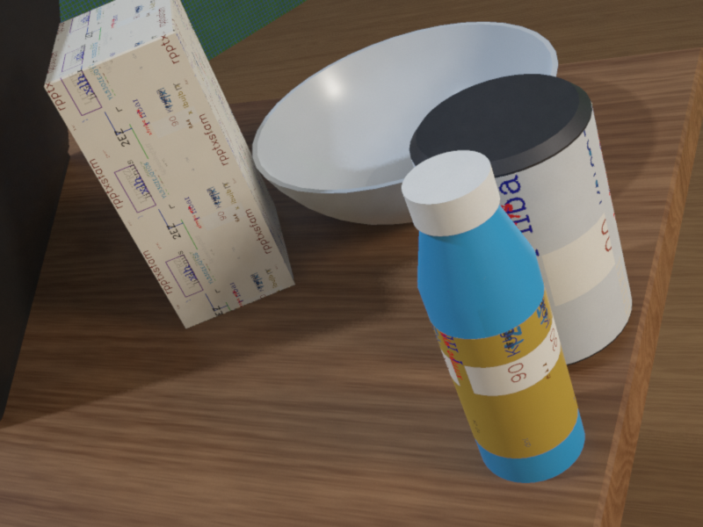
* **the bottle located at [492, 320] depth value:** 30.8 cm
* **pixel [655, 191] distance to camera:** 47.4 cm
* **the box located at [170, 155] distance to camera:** 45.9 cm
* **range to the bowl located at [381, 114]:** 60.1 cm
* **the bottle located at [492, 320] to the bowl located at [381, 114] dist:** 31.7 cm
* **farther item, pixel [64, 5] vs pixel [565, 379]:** Pixel [64, 5]
